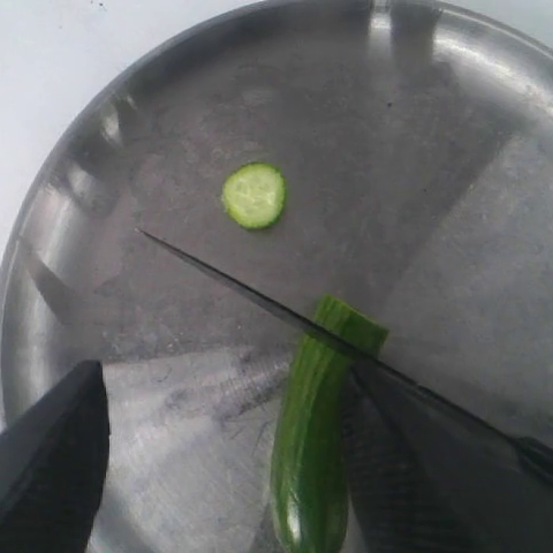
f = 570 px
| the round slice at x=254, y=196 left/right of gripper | right |
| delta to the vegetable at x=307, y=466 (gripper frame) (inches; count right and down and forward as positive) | 1, 2, 1 |
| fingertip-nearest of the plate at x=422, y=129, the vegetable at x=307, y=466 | vegetable |
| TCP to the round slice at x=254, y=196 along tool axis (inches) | 4 |
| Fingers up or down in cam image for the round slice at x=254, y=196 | up |
